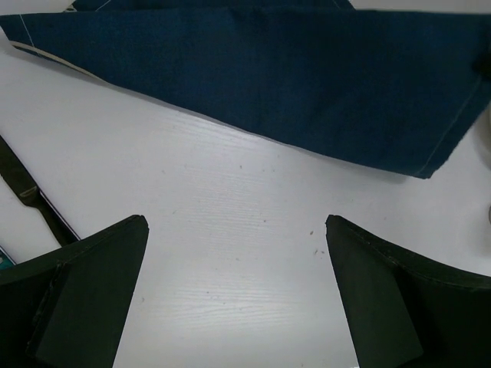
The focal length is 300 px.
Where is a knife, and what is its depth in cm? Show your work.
Position in the image: (16, 175)
Endpoints: (21, 201), (38, 188)
Size in the image = √((38 − 21)² + (201 − 188)²) = 21 px
Actual size ≈ 1.9 cm
Distance from the camera = focal length × actual size ÷ size in the image = 300 × 1.9 ÷ 21 = 27.1 cm
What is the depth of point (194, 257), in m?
0.34
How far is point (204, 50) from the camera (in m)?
0.32
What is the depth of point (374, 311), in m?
0.10
